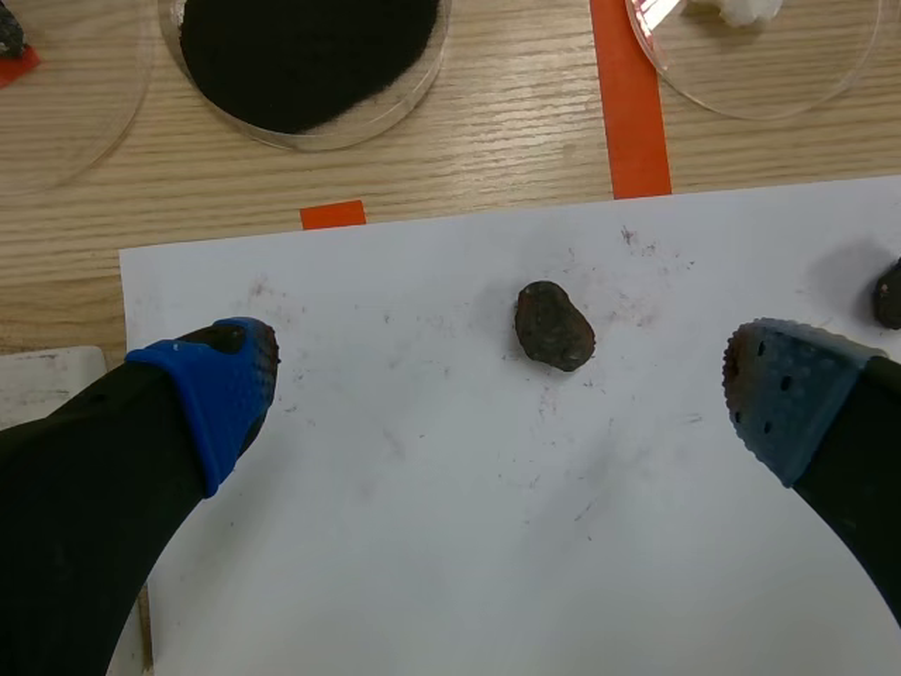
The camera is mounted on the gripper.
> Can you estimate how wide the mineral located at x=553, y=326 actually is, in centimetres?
About 2.8 cm across.
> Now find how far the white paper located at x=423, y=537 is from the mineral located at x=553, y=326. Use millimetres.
I'd say 79 mm.
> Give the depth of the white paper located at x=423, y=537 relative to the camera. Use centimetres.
Approximately 17.5 cm.
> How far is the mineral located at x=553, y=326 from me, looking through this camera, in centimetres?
The depth is 15.5 cm.
